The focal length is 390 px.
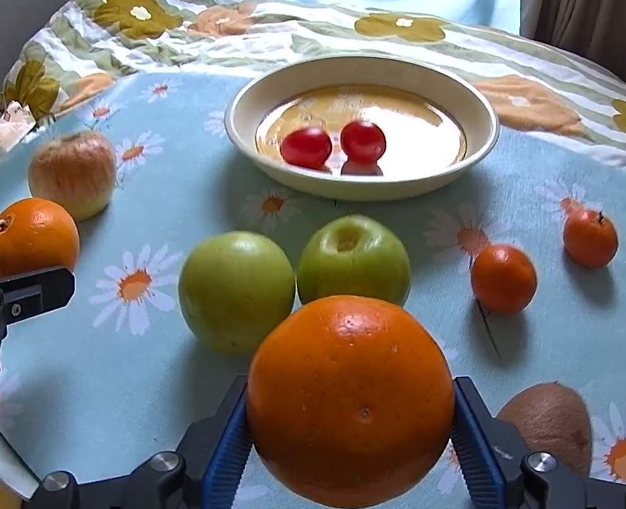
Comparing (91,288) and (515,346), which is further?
(91,288)

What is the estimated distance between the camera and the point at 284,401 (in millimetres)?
88

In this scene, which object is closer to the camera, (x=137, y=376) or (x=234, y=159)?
(x=137, y=376)

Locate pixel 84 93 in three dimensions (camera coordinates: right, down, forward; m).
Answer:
(-0.606, -0.429, 0.832)

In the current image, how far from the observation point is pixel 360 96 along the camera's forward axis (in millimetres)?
331

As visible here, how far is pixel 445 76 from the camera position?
302 millimetres

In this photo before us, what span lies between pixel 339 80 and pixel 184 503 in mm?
352

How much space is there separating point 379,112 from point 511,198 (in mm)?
133

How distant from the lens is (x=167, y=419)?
16.4 centimetres

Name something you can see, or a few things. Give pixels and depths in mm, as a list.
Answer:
- cream oval dish (482, 124): 261 mm
- yellowish-red apple (72, 175): 222 mm

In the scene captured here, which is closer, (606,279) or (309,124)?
(606,279)

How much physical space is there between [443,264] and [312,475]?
157 millimetres

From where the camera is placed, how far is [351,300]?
10.4cm

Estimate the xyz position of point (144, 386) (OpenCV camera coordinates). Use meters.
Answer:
(-0.086, 0.064, 0.175)

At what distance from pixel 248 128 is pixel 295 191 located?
0.072m

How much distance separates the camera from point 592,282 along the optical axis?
0.196 metres

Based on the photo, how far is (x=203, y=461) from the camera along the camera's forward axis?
73 mm

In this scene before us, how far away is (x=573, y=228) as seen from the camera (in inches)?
7.90
